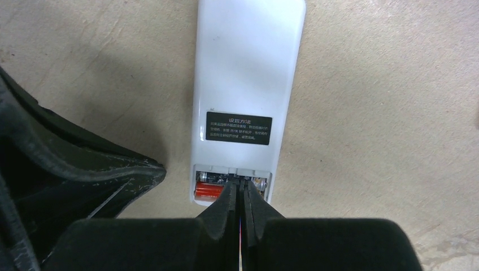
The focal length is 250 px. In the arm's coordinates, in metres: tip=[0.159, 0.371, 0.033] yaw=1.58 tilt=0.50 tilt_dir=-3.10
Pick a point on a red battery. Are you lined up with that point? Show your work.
Red battery: at (207, 190)
Going straight down, the gripper lands at: (241, 166)
Offset right in the image ≈ -0.022 m
Offset up in the image ≈ -0.010 m
Image right, in the arm's axes = (cos(yaw), sin(yaw)) = (cos(1.58), sin(1.58)) = (-0.009, 1.000)
Image up, in the arm's axes = (-sin(yaw), cos(yaw)) = (-1.000, -0.009)
Move = offset right · image right + offset up · image up = -0.022 · (-0.009, 1.000) + (-0.010) · (-1.000, -0.009) = (0.010, -0.022) m
New position = tip + move = (0.159, 0.371) + (0.010, -0.022) = (0.169, 0.349) m
Length of the move = √(0.010² + (-0.022)²) = 0.024 m
Lined up (within 0.02 m)? 0.024 ≥ 0.02, so no
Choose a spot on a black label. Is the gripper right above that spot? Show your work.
Black label: at (230, 127)
Going straight down, the gripper lands at: (241, 166)
Offset right in the image ≈ -0.006 m
Offset up in the image ≈ 0.034 m
Image right, in the arm's axes = (cos(yaw), sin(yaw)) = (cos(1.58), sin(1.58)) = (-0.009, 1.000)
Image up, in the arm's axes = (-sin(yaw), cos(yaw)) = (-1.000, -0.009)
Move = offset right · image right + offset up · image up = -0.006 · (-0.009, 1.000) + 0.034 · (-1.000, -0.009) = (-0.034, -0.006) m
New position = tip + move = (0.159, 0.371) + (-0.034, -0.006) = (0.125, 0.365) m
Length of the move = √((-0.034)² + (-0.006)²) = 0.035 m
Lined up (within 0.02 m)? 0.035 ≥ 0.02, so no
